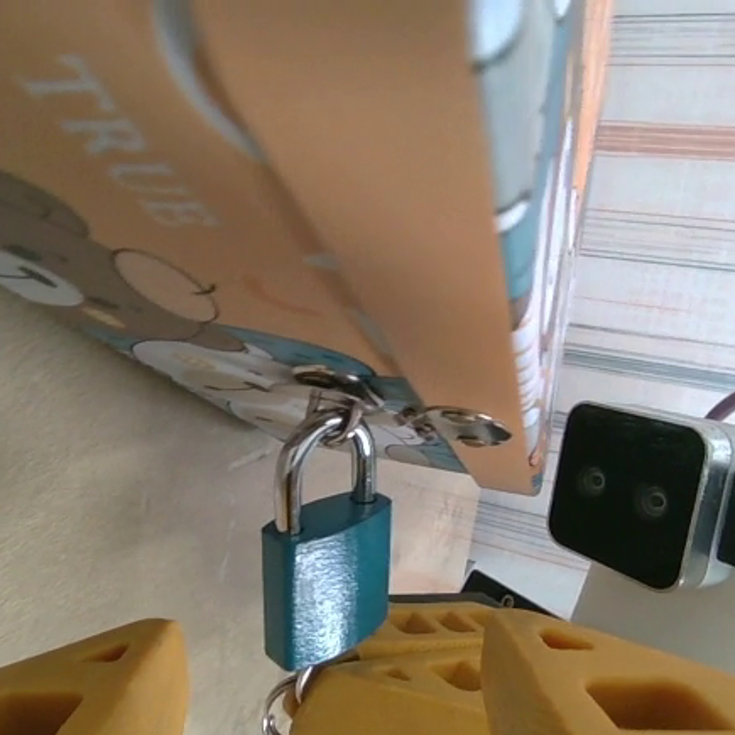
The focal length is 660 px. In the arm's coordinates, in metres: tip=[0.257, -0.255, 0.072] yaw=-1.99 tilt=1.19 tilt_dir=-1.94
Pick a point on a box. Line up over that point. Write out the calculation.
Box: at (347, 186)
Spot straight below the gripper: (20, 547)
Offset right in the picture ≈ -0.016 m (as if seen from straight overhead; perspective puts the point's pixel right of the landing spot)
Offset up in the picture ≈ 0.063 m
Picture right, in the arm's axes = (cos(yaw), sin(yaw)) = (cos(-1.99), sin(-1.99)) = (-0.407, -0.913)
Picture up, in the arm's axes = (-sin(yaw), cos(yaw)) = (0.913, -0.407)
Move = offset right × picture right + offset up × picture up = -0.016 × (-0.407, -0.913) + 0.063 × (0.913, -0.407) = (0.064, -0.011) m
New position = tip + move = (0.257, -0.255) + (0.064, -0.011) = (0.321, -0.266) m
Length of the move = √(0.064² + (-0.011)²) = 0.065 m
Lined up to begin with (within 0.02 m)? 0.065 ≥ 0.02, so no
